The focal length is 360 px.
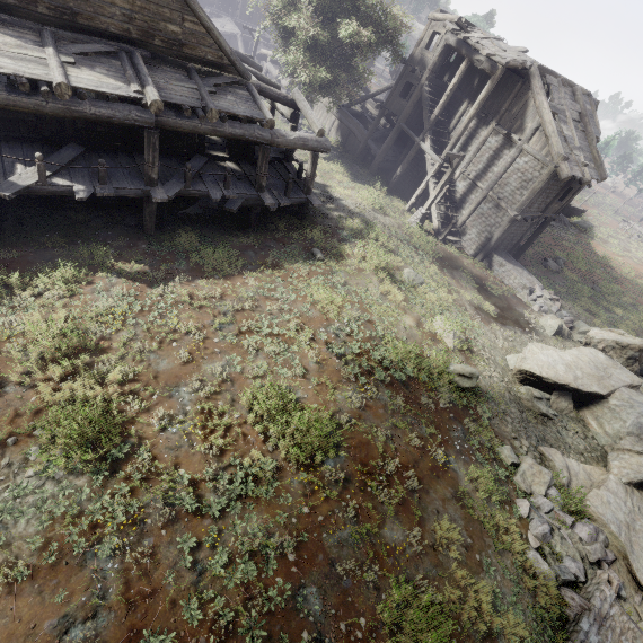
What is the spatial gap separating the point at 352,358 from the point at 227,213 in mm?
8696

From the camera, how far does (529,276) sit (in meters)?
22.9

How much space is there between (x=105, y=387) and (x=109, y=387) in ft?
0.30

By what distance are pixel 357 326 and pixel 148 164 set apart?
8.52 m

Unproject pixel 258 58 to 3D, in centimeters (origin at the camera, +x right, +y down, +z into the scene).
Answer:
(-601, -2506, 3440)

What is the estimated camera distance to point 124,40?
436 inches

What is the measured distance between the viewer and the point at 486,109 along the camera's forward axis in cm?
2227

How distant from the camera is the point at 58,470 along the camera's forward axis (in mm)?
6534

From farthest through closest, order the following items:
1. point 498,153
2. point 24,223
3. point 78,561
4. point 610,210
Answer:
point 610,210 → point 498,153 → point 24,223 → point 78,561

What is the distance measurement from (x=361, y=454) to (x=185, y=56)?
13809 mm

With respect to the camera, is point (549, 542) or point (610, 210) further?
point (610, 210)

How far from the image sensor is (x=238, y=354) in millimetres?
9975

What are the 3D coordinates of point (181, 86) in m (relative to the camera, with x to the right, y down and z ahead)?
(-4.55, -7.59, 11.59)

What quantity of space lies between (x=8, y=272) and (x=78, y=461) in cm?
658

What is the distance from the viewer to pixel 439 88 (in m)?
23.5

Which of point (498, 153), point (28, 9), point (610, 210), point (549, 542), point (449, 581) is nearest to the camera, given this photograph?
point (449, 581)

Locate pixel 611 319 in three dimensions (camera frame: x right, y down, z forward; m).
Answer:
(19.62, -0.10, 24.97)

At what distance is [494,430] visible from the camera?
11444 mm

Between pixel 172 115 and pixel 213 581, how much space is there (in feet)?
40.3

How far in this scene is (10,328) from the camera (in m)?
8.66

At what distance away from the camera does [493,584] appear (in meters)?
7.44

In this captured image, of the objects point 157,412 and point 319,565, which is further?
point 157,412
